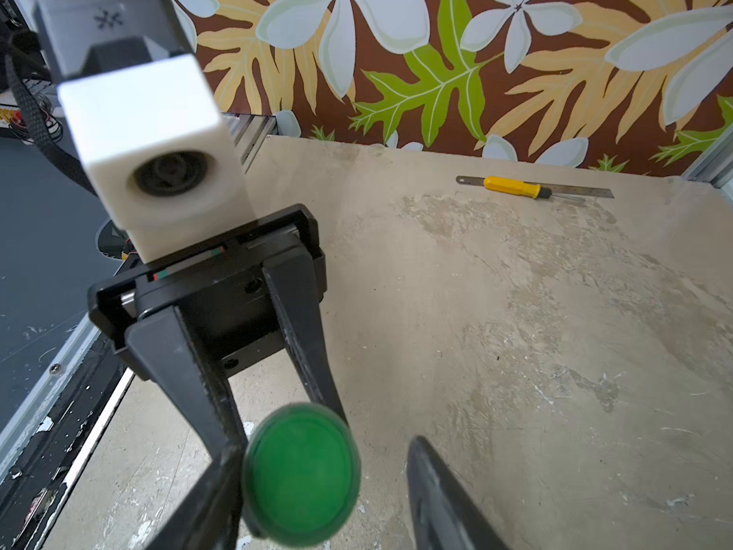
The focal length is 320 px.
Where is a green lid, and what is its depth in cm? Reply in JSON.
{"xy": [302, 463], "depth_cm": 8.7}
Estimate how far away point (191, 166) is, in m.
0.082
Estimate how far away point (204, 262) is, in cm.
13.6
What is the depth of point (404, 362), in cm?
32.9
